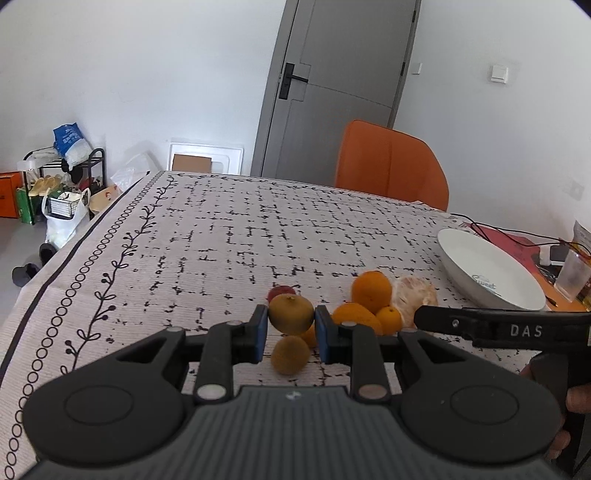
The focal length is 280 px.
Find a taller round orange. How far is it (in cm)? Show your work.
Location: (371, 291)
Edges: (354, 279), (391, 301)
Size in pixels = √((391 - 354)² + (301 - 279)²) = 43 px
Physical size ≈ 3.9 cm
Depth = focal length · physical size / size in pixels = 280 · 3.9 / 43 = 25.4 cm
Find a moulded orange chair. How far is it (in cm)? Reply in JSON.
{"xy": [392, 164], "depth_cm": 86.0}
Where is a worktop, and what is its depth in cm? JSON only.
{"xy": [222, 236], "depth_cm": 30.4}
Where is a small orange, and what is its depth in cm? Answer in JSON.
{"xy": [389, 319], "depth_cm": 21.8}
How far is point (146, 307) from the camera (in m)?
0.192
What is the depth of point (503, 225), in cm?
87.4
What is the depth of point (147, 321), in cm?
18.1
